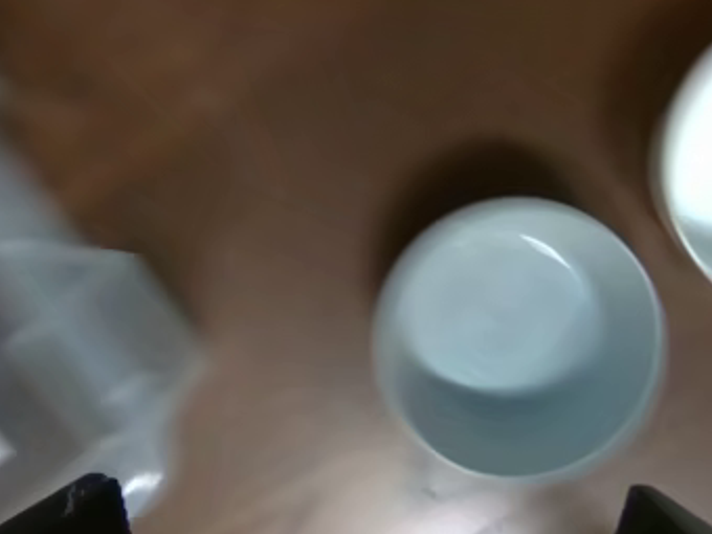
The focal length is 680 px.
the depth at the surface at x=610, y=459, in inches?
13 inches.
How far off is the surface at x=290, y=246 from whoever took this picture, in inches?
The surface at x=290, y=246 sits about 13 inches away.
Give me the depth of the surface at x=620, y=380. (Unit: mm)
Roughly 295 millimeters from the viewpoint.
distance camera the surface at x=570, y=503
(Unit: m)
About 0.33 meters.
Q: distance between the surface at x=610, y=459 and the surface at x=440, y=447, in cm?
Estimated: 9 centimeters.
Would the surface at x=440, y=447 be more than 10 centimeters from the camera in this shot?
yes
